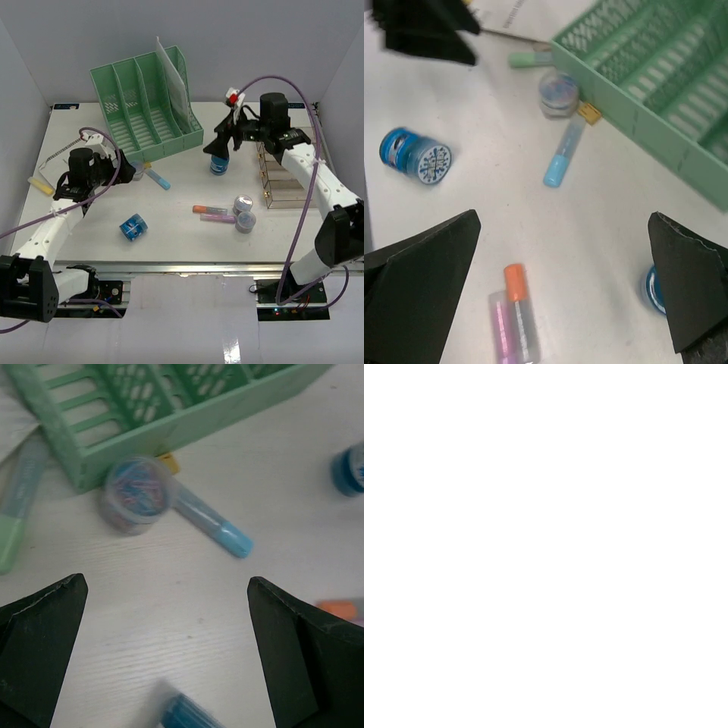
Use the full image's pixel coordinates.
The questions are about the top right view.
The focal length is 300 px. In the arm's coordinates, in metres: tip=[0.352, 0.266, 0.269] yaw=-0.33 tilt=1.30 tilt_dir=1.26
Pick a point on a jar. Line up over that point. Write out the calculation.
Jar: at (653, 288)
Going straight down, the gripper lands at: (582, 278)
Gap right in the image ≈ 0.079 m
Gap up in the image ≈ -0.015 m
Image right, in the arm's axes = (cos(yaw), sin(yaw)) = (cos(-0.33), sin(-0.33)) = (0.946, -0.324)
Image up, in the arm's axes = (-sin(yaw), cos(yaw)) = (0.324, 0.946)
Move = gap right × image right + gap up × image up = 0.079 × (0.946, -0.324) + (-0.015) × (0.324, 0.946) = (0.070, -0.040) m
New position = tip + move = (0.352, 0.266) + (0.070, -0.040) = (0.422, 0.226) m
Distance to move = √(0.070² + (-0.040)²) = 0.081 m
Lined up before the move (within 0.02 m)? 0.081 ≥ 0.02, so no
